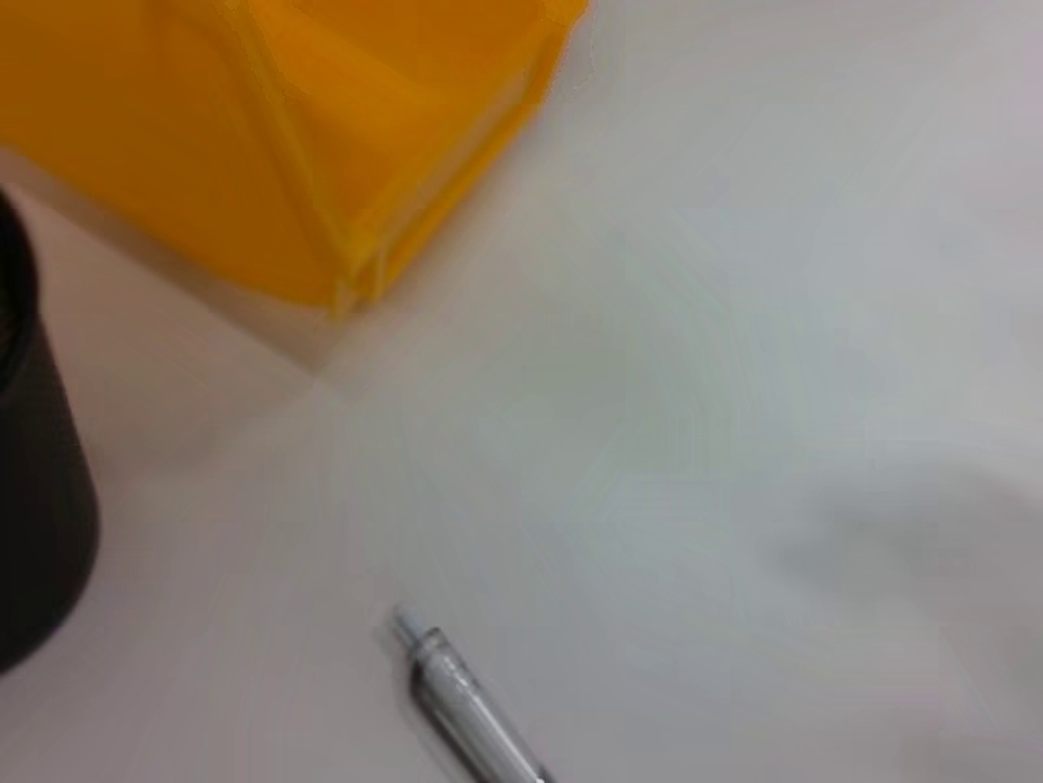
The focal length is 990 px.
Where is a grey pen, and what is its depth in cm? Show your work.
Location: (447, 692)
Endpoints: (434, 726), (481, 690)
Size in the image = √((481 − 434)² + (726 − 690)²) = 59 px
Real size ≈ 1.5 cm
Distance = focal length × real size ÷ size in the image = 990 × 1.5 ÷ 59 = 25.2 cm
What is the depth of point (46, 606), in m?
0.238
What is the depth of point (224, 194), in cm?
25.4
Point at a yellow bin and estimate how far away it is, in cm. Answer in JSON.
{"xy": [295, 142], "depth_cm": 22.0}
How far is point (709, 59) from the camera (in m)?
0.406
